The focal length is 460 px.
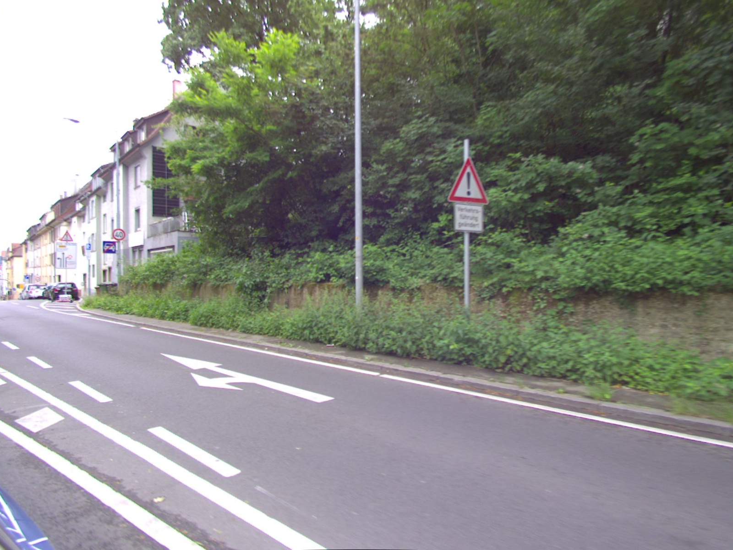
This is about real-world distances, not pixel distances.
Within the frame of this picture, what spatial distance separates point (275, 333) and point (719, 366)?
26.8 feet

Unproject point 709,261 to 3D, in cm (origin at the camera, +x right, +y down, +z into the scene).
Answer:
(467, -17, 625)

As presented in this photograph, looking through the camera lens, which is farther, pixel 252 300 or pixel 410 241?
pixel 252 300

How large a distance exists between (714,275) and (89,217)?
52.0 metres

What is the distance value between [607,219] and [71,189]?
81.1 m

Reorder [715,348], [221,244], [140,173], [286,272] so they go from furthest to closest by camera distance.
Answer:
[140,173] → [221,244] → [286,272] → [715,348]

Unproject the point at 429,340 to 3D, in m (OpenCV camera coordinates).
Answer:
(1.02, 1.02, 7.35)

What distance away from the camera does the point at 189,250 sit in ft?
68.3

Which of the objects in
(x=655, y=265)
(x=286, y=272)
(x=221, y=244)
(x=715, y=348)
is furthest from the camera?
(x=221, y=244)

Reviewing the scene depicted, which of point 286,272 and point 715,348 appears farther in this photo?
point 286,272

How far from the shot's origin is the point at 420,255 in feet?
33.2

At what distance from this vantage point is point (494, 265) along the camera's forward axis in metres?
8.25

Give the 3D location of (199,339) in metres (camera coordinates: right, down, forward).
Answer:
(-4.04, 1.51, 11.02)

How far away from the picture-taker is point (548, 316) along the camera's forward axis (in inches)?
281

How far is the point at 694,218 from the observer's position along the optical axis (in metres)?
6.96

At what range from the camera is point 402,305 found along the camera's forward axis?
932cm

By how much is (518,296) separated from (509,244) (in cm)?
160

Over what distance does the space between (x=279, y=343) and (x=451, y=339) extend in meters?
4.11

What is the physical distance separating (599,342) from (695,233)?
353 centimetres

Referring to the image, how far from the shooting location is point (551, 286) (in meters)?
7.33

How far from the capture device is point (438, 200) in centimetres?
1074

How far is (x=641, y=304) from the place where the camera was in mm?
6521

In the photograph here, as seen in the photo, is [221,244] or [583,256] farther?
[221,244]
